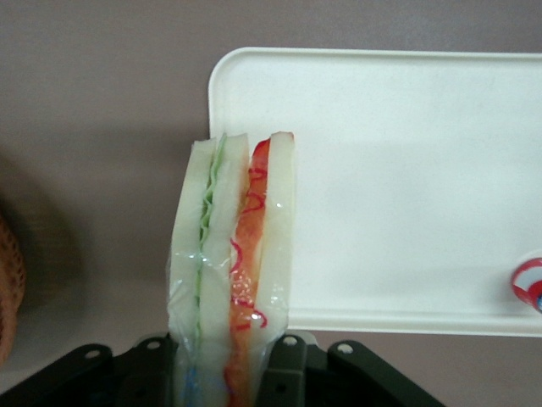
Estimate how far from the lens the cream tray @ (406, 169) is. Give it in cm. Somewhere near 29.7 centimeters.
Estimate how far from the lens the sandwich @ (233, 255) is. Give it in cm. Somewhere near 12.2 centimeters.
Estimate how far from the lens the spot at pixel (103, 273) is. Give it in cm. Somewhere near 34.7 centimeters.
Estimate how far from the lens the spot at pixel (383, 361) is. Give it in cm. Somewhere near 10.5 centimeters.
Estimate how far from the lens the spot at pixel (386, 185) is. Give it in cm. Somewhere near 30.2 centimeters.
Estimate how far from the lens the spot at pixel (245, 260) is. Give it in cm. Somewhere near 12.1 centimeters.
